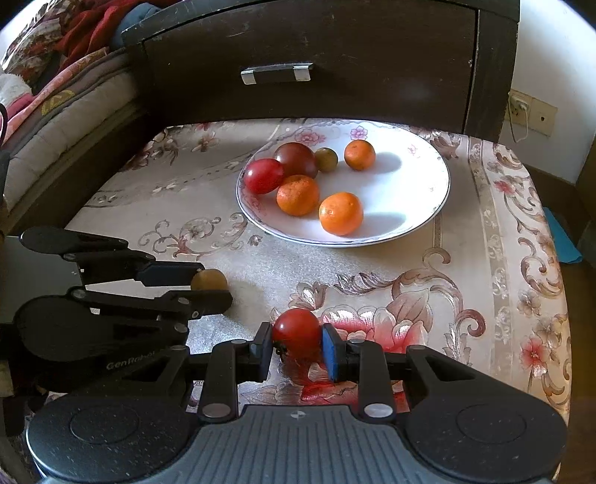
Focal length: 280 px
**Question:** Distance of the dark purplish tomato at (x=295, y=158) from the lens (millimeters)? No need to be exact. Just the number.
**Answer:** 228

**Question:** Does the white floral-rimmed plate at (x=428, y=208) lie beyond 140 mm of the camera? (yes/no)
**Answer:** Yes.

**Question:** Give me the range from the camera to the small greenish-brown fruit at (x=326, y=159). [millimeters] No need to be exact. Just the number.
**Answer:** 251

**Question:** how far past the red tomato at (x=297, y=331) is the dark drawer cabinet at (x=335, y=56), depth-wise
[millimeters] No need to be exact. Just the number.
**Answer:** 111

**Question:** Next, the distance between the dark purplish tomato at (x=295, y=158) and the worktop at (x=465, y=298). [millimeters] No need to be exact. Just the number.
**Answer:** 176

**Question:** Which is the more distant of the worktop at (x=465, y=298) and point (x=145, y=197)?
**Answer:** point (x=145, y=197)

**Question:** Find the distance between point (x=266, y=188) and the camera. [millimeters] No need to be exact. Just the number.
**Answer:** 222

